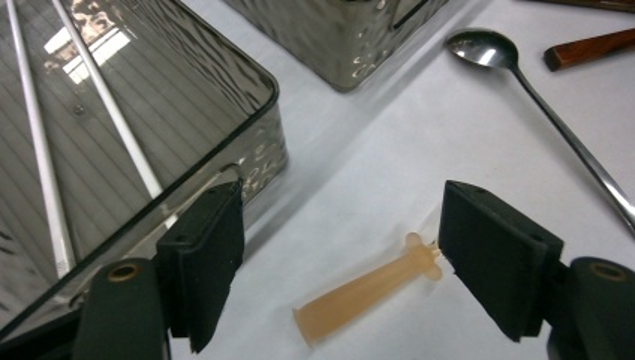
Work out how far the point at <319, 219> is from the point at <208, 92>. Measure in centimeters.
11.4 cm.
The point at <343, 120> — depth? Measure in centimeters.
21.4 cm.
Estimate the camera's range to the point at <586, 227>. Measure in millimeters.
188 mm.
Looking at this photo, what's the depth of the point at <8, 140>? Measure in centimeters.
21.1 cm.
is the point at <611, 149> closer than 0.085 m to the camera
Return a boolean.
False
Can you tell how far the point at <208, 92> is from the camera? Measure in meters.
0.219 m.
